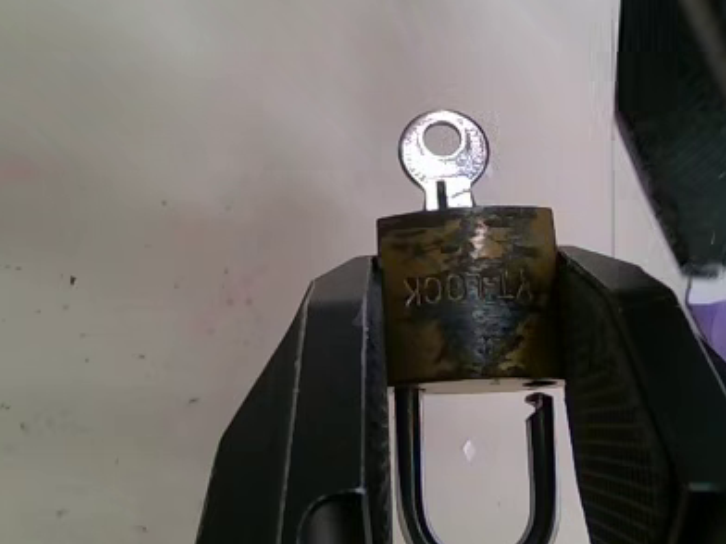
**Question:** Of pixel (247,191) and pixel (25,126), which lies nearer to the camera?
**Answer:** pixel (25,126)

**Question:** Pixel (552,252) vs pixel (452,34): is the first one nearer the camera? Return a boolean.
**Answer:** true

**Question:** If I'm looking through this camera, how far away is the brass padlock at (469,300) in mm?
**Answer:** 90 mm

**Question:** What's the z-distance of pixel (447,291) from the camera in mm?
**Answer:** 91 mm

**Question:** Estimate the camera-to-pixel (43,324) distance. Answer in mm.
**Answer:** 127 mm

